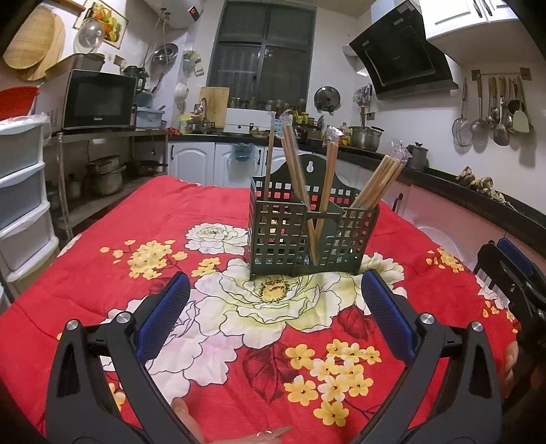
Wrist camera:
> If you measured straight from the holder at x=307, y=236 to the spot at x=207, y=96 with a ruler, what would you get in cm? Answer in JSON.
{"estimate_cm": 222.8}
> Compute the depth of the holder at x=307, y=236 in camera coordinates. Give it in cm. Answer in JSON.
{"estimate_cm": 27.3}
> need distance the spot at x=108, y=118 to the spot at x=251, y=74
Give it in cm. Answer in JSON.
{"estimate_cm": 189.8}
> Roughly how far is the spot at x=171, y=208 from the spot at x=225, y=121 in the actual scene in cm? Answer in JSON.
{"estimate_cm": 194.2}
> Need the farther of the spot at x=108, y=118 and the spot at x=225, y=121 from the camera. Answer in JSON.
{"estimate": "spot at x=225, y=121"}
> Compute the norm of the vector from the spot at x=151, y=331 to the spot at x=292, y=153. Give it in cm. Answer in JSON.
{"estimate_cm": 25.5}
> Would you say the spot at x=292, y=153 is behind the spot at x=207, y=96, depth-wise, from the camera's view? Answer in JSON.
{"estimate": false}
